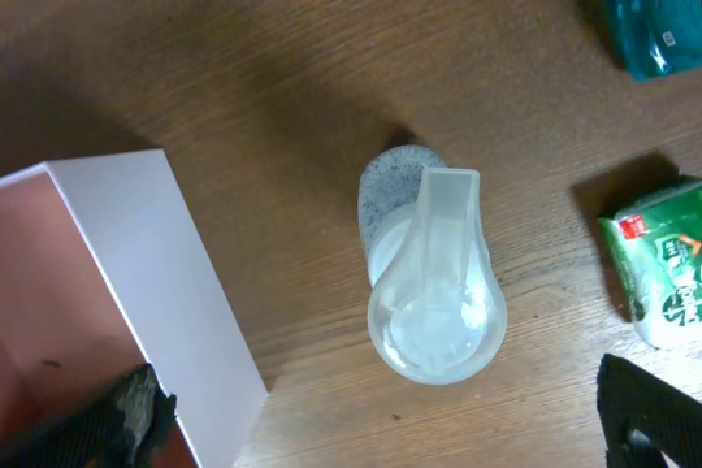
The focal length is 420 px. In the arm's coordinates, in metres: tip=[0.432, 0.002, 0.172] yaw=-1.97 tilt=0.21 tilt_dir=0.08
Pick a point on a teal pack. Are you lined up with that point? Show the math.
Teal pack: at (672, 33)
Going straight down, the gripper lands at: (367, 350)
Gap right in the image ~ 0.123 m
Gap up in the image ~ 0.099 m
Image right, in the arm's axes = (cos(yaw), sin(yaw)) = (cos(-1.97), sin(-1.97)) = (-0.389, -0.921)
Image up, in the arm's axes = (-sin(yaw), cos(yaw)) = (0.921, -0.389)
Move = gap right * image right + gap up * image up = 0.123 * (-0.389, -0.921) + 0.099 * (0.921, -0.389) = (0.043, -0.152) m
Goal = tip + move = (0.432, 0.002) + (0.043, -0.152) = (0.475, -0.150) m
Distance to move = sqrt(0.043**2 + (-0.152)**2) = 0.158 m
Lined up (within 0.02 m)? 0.158 >= 0.02, so no
